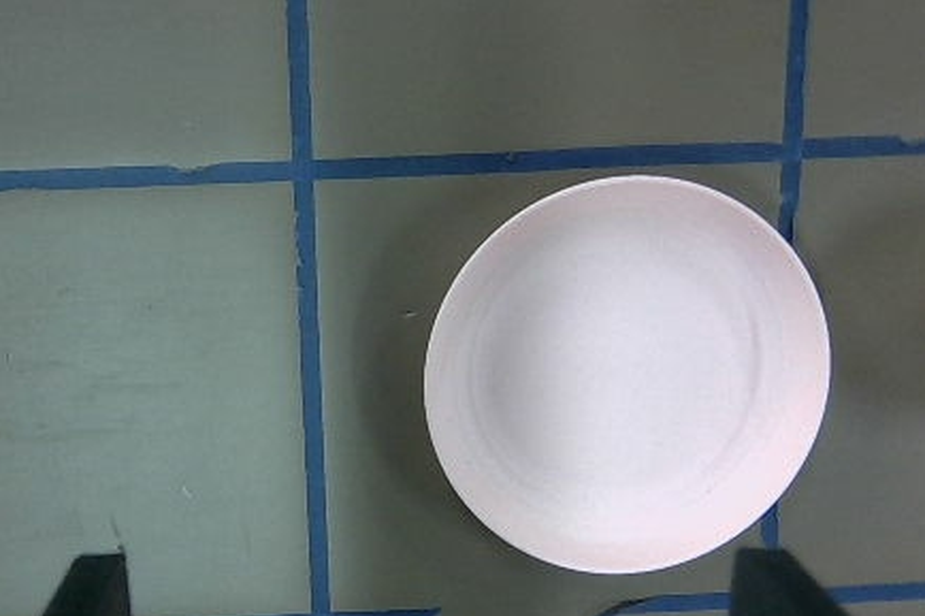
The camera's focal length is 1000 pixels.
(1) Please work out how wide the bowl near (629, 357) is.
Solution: ~19.6 cm.
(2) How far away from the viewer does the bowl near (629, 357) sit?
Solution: ~50.1 cm.
